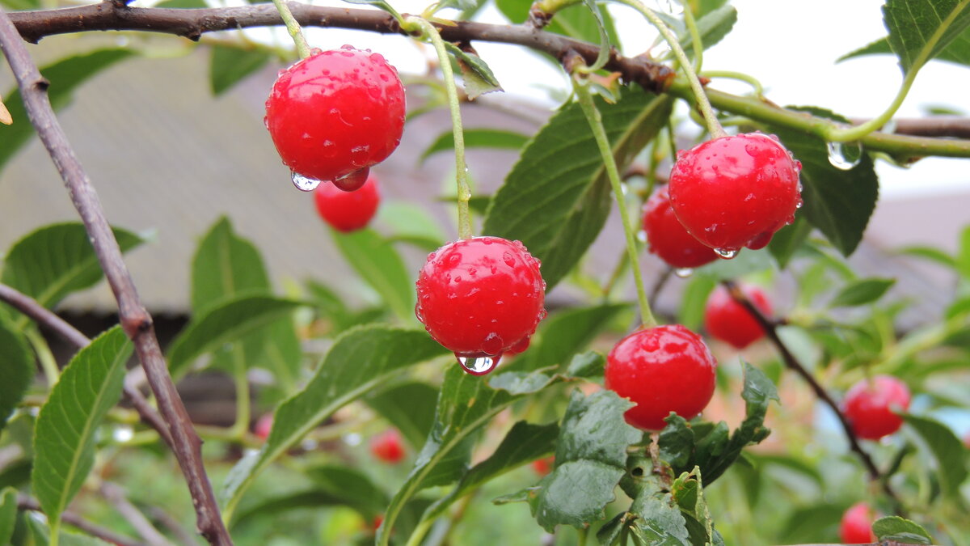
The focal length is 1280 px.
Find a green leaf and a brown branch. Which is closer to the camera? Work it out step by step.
Green leaf: at (334, 391), depth ≈ 22.5 cm
Brown branch: at (815, 387), depth ≈ 30.0 cm
Compare the depths: 22.5 < 30.0
Closer to the camera: green leaf
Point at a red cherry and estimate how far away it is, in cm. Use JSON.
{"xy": [335, 112], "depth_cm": 16.7}
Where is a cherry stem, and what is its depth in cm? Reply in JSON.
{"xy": [617, 191], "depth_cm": 19.2}
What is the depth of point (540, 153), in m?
0.216
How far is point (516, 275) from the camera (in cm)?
17.2
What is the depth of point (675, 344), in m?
0.192
